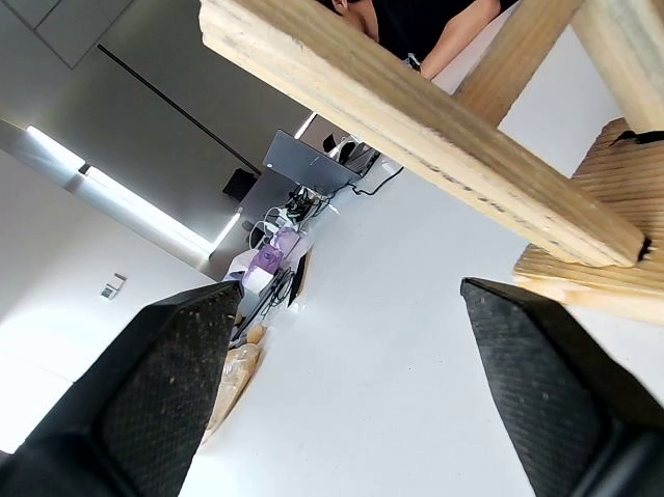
how about point (495, 50), is it farther than 0.17 m from the camera
Options: Yes | No
=> No
how about point (180, 394), is it farther than 0.028 m from the camera
Options: Yes | No
=> Yes
how about point (310, 223), is it farther than 0.66 m from the camera
Options: Yes | No
=> Yes
how about point (537, 161), is it farther than 0.2 m from the camera
Options: Yes | No
=> No
how about point (264, 253), is it farther than 0.5 m from the camera
Options: Yes | No
=> Yes
